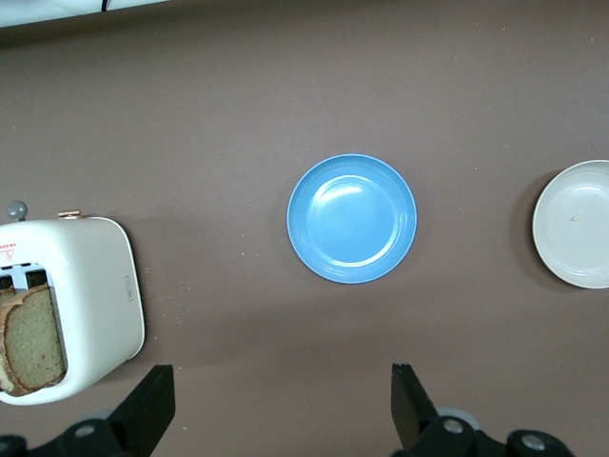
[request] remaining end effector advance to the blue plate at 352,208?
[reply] 42 centimetres
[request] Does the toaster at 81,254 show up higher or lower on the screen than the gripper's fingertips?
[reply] higher
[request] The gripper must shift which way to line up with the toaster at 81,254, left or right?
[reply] left
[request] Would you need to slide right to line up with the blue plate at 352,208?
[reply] yes
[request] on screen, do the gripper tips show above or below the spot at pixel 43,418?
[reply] above
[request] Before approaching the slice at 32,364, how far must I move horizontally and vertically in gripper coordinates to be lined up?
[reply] 29 centimetres left, 10 centimetres down
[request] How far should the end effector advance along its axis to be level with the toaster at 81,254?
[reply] 30 centimetres
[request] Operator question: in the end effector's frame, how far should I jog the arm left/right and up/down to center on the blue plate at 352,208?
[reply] 8 centimetres right, 6 centimetres up
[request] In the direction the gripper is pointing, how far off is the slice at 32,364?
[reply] 23 centimetres
